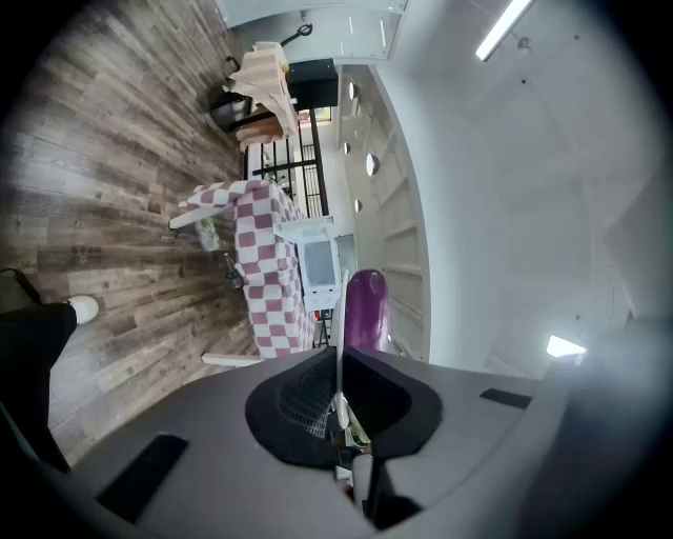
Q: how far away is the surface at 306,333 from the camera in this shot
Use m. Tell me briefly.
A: Measured from the camera, the surface at 306,333 is 0.9m away.
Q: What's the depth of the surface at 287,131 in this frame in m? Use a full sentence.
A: In this image, the depth of the surface at 287,131 is roughly 1.3m.
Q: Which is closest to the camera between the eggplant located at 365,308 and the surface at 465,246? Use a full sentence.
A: Between the eggplant located at 365,308 and the surface at 465,246, the one more in the foreground is the eggplant located at 365,308.
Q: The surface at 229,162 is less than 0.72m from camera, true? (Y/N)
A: N
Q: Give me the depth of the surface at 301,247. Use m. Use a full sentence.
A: From where the picture was taken, the surface at 301,247 is about 1.0m away.
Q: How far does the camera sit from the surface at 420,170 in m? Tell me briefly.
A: The surface at 420,170 sits 1.7m from the camera.
